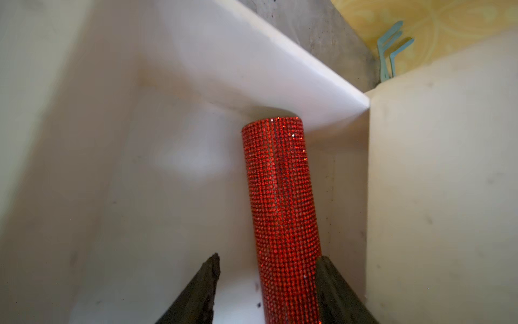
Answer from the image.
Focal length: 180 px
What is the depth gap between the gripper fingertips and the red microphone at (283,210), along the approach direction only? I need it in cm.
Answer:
Roughly 1.7 cm
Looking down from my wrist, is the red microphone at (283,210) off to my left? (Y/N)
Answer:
N
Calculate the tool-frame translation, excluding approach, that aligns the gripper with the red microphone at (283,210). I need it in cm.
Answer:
Right: 1.0 cm and up: 2.1 cm
